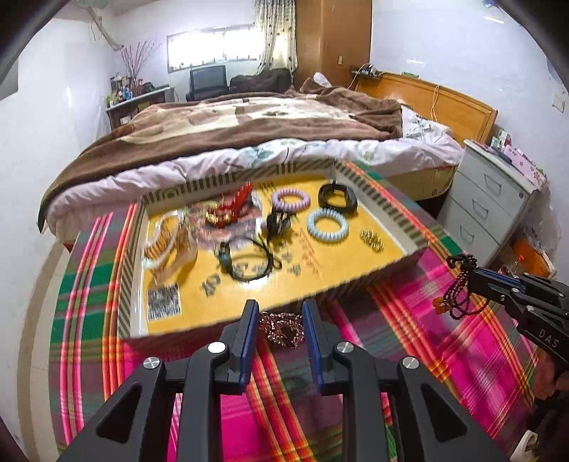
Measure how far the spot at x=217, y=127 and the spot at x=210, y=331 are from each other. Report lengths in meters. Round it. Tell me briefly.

About 0.86 meters, straight-line.

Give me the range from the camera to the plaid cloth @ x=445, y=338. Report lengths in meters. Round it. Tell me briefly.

Around 0.17 meters.

